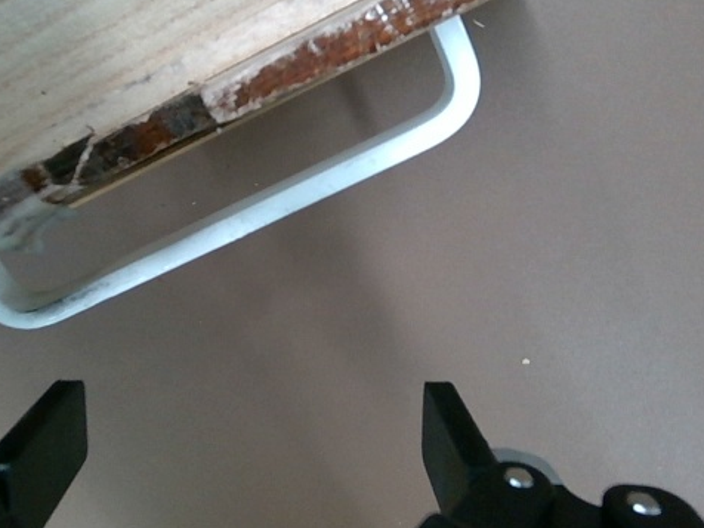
Q: Would you say the white handle located at [19, 308] is left or right of the gripper?
A: Left
Q: Please report the distance between the lens and the white handle located at [19, 308]. (Unit: cm)
A: About 17.9 centimeters
